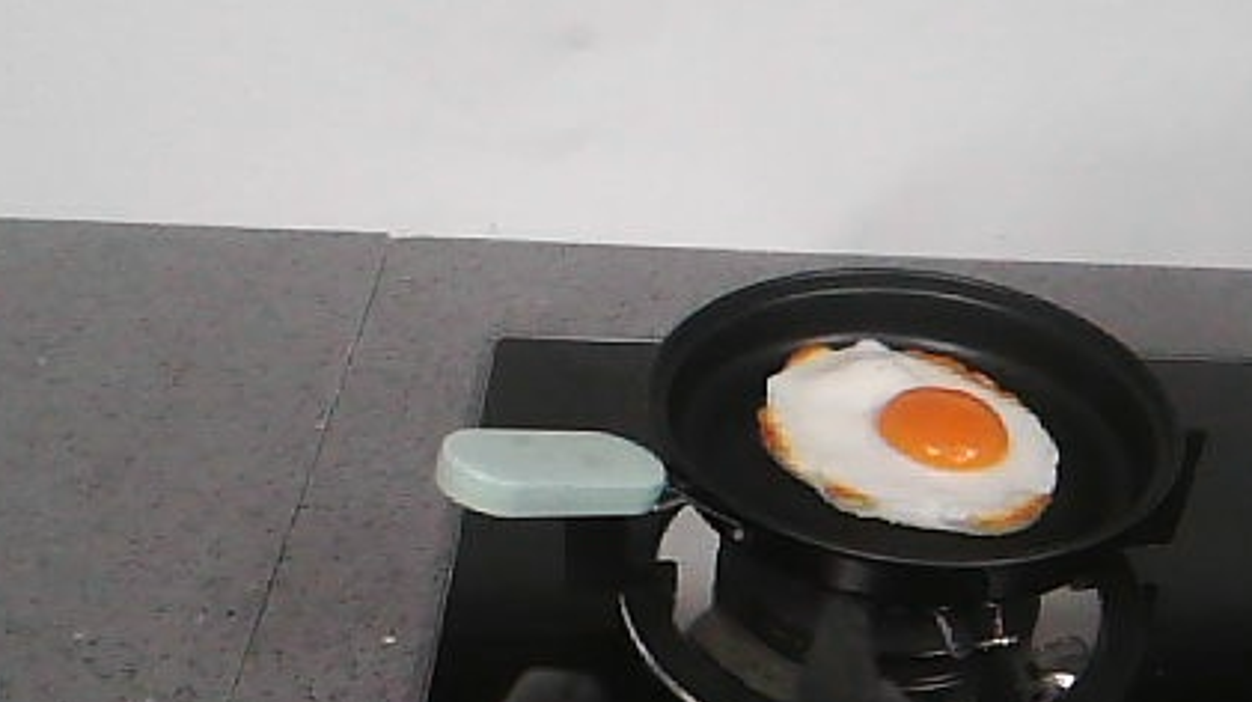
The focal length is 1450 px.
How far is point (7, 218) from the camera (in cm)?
70.2
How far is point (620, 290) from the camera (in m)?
0.681
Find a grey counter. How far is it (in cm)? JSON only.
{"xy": [69, 542], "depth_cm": 50.8}
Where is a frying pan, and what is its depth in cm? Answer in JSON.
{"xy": [727, 420], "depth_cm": 46.0}
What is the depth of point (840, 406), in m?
0.466
